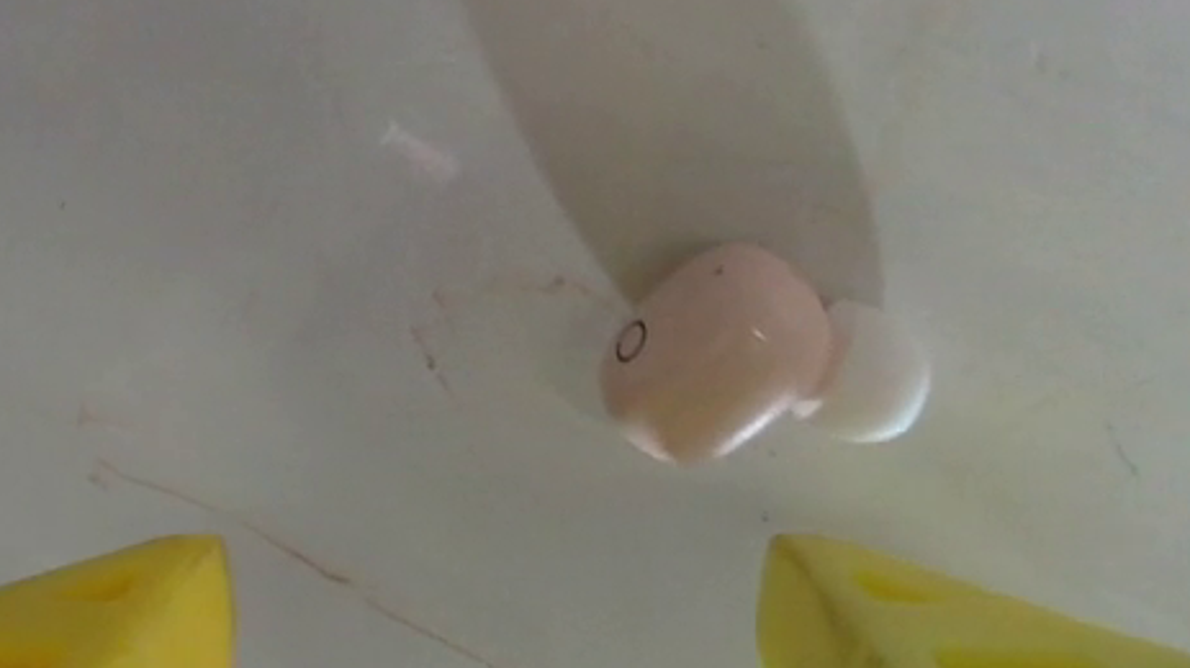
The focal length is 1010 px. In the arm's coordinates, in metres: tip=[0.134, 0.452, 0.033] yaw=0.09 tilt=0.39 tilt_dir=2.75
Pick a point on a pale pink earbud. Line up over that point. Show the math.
Pale pink earbud: at (731, 348)
Spot straight below the gripper: (554, 488)
Error right in the picture ≈ 0.018 m
Error up in the picture ≈ 0.021 m
Picture right, in the arm's axes = (cos(yaw), sin(yaw)) = (cos(0.09), sin(0.09)) = (0.996, 0.090)
Picture up, in the arm's axes = (-sin(yaw), cos(yaw)) = (-0.090, 0.996)
Move = error right × picture right + error up × picture up = 0.018 × (0.996, 0.090) + 0.021 × (-0.090, 0.996) = (0.016, 0.023) m
Target = tip + move = (0.134, 0.452) + (0.016, 0.023) = (0.150, 0.475) m
Length of the move = √(0.016² + 0.023²) = 0.028 m
Already lined up (within 0.02 m)? 0.028 ≥ 0.02, so no
